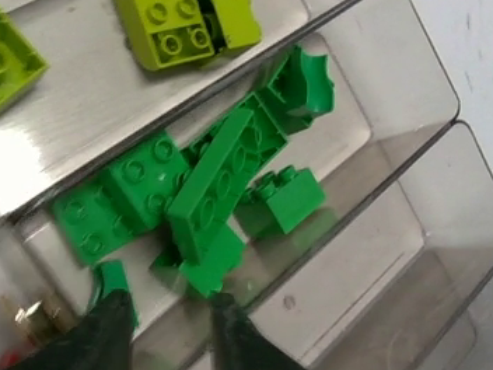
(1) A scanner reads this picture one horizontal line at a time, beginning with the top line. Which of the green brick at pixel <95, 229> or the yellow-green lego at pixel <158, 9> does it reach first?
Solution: the yellow-green lego
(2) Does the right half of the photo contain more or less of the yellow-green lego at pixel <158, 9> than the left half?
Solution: less
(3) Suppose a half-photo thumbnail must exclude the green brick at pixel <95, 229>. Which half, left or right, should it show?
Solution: right
